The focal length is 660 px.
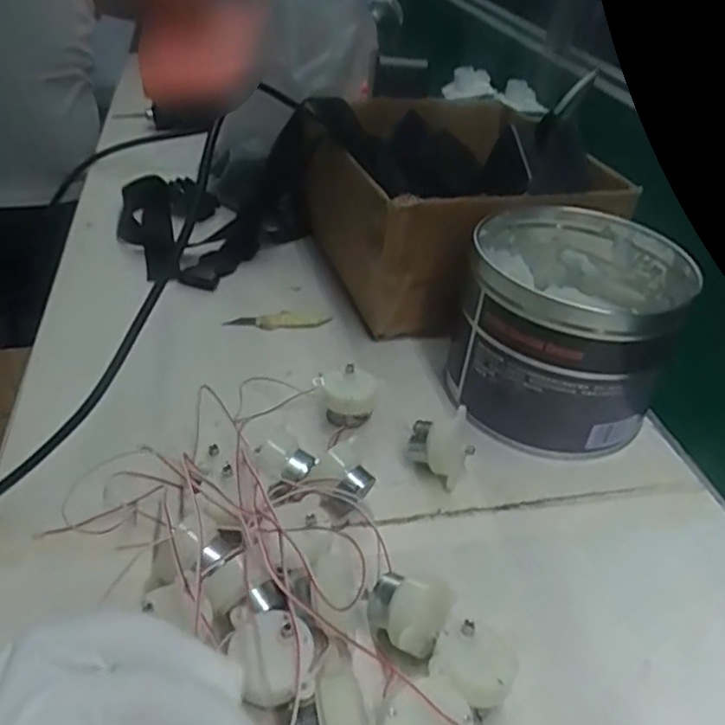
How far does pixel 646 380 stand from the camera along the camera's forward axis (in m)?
0.37

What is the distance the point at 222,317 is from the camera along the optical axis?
47.1 centimetres

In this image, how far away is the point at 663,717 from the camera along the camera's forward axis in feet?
0.88

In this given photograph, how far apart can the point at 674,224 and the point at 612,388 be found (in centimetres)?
52.2

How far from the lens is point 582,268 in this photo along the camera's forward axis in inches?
17.75

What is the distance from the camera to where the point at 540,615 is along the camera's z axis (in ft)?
0.98

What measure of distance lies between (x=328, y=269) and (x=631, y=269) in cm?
23.2

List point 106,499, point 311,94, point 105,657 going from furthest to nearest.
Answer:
point 311,94 > point 106,499 > point 105,657

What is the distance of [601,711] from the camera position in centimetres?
26.8

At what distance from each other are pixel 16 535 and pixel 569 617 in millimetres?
257

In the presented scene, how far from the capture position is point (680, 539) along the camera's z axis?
13.62 inches

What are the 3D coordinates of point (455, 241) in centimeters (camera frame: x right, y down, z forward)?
(6.1, -7.9, 43.2)

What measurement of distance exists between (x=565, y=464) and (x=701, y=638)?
0.11 meters

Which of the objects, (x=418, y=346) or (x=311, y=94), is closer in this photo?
(x=418, y=346)

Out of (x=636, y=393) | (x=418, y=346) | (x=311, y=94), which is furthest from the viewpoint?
(x=311, y=94)

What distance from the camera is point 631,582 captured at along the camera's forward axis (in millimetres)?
322

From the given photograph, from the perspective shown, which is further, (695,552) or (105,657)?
(695,552)

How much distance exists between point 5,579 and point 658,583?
30.5 cm

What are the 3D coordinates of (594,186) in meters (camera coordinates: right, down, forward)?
(0.154, -0.116, 0.437)

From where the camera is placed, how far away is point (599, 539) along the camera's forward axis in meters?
0.34

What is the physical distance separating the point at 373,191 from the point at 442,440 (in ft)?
0.55

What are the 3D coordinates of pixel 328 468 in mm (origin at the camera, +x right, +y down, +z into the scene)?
(-17, 52, 323)

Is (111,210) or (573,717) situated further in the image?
(111,210)
